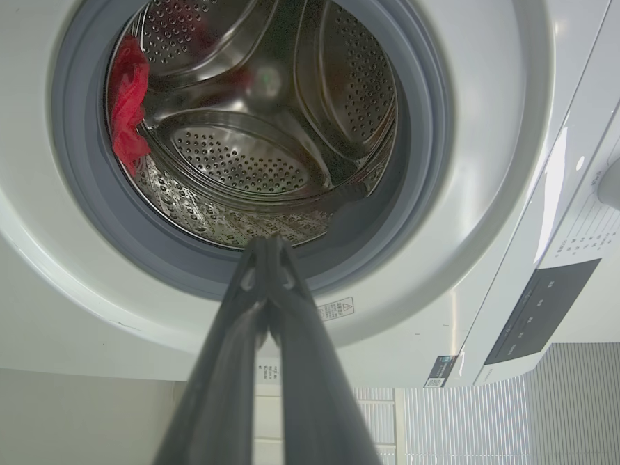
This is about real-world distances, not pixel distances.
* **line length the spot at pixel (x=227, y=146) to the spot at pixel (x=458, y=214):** 19.1 inches
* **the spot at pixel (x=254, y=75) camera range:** 23.8 inches
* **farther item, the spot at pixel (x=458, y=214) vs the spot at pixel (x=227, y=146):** the spot at pixel (x=227, y=146)
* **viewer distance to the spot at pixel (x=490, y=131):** 11.8 inches
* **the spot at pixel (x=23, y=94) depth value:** 10.3 inches
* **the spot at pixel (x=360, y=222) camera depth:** 15.5 inches
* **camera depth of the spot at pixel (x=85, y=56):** 9.9 inches
